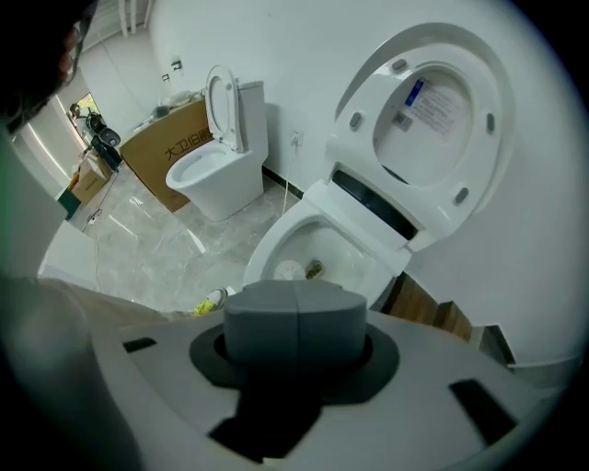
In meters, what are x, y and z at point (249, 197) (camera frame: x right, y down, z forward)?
(-0.297, -0.246, 0.906)

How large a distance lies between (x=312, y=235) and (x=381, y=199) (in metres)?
0.28

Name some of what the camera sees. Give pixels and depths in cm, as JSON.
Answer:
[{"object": "bowl", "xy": [315, 269], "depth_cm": 61.4}]

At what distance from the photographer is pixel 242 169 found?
68.7 cm

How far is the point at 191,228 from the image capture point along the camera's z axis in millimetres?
841

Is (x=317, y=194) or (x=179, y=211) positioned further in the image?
(x=179, y=211)

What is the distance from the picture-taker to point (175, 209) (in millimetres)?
892

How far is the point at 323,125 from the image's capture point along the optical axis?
1.585 ft

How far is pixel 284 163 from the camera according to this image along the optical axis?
83.1 cm

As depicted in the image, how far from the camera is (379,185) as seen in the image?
297 millimetres

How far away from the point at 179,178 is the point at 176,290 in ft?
2.14

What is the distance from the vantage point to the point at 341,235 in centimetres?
50.9

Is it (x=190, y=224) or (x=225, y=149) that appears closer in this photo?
(x=225, y=149)

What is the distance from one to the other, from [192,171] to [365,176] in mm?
900

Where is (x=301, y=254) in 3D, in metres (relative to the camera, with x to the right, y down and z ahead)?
(0.032, 0.085, 0.549)

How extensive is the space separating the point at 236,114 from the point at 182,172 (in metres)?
0.48

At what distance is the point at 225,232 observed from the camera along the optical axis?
0.84 metres

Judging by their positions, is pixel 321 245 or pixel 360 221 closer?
pixel 360 221
